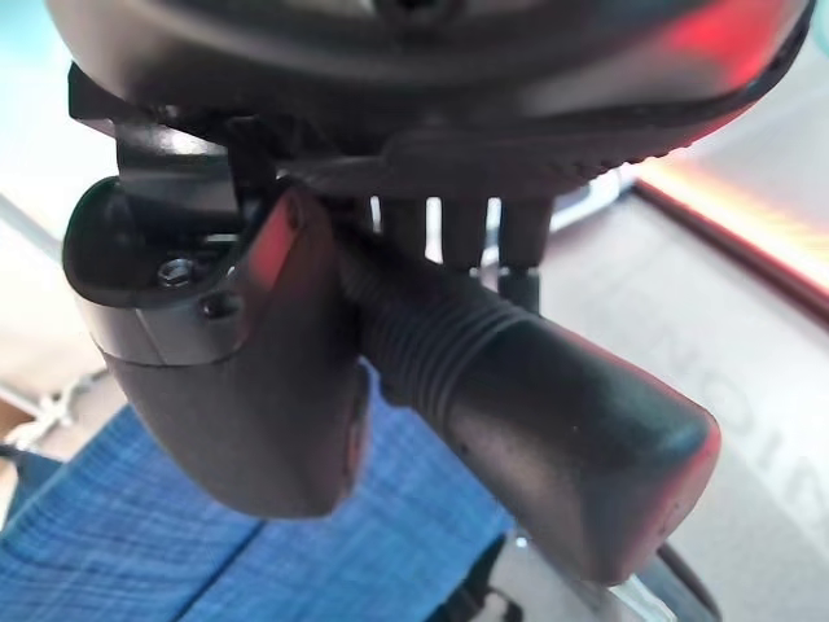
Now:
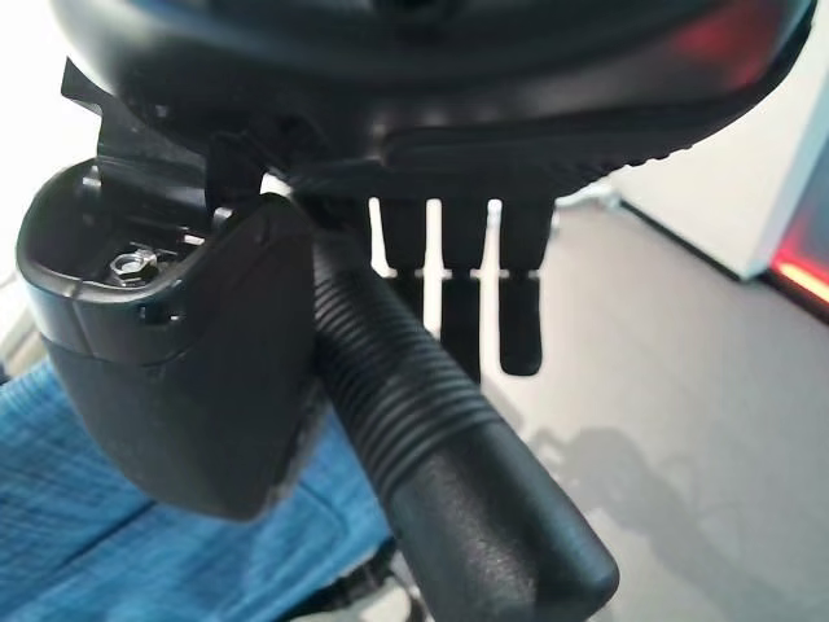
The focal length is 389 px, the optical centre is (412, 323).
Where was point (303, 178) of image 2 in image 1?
on the gripper
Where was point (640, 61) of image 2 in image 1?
on the gripper
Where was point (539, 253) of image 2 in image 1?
on the gripper
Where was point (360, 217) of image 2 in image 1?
on the gripper
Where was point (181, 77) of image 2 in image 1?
on the gripper
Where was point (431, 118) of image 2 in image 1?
on the gripper
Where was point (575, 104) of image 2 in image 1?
on the gripper
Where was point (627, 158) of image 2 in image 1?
on the gripper
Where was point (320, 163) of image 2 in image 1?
on the gripper
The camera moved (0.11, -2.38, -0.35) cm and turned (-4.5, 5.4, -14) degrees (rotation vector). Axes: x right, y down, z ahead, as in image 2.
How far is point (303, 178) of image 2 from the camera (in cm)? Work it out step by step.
Match in image 1: it moves with the camera, so can't triangulate
Depth by eye ≈ 6.7 cm
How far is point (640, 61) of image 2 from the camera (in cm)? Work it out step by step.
Match in image 1: it moves with the camera, so can't triangulate
Depth by eye ≈ 4.8 cm
